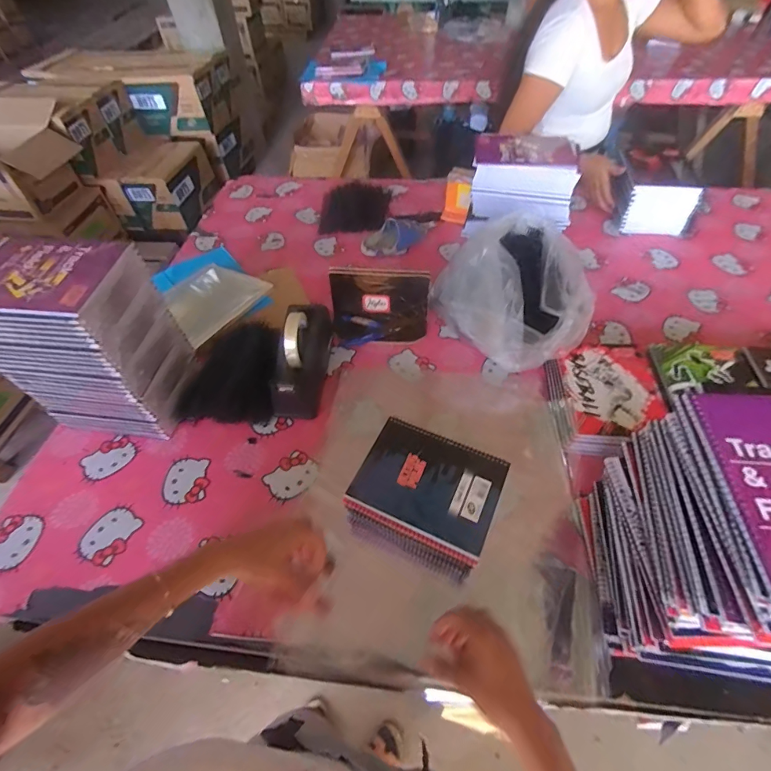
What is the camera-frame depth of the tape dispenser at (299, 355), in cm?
75.0
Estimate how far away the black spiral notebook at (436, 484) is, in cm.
59.0
